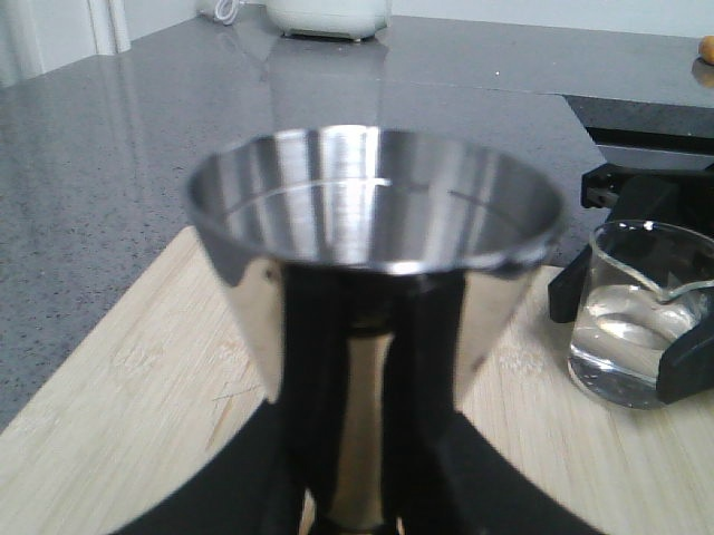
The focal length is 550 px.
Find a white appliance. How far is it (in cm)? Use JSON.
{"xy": [350, 19], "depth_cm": 88.9}
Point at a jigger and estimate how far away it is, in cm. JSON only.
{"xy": [375, 253], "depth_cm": 11.8}
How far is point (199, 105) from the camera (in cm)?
58.9
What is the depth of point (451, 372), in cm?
7.0
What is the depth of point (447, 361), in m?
0.068
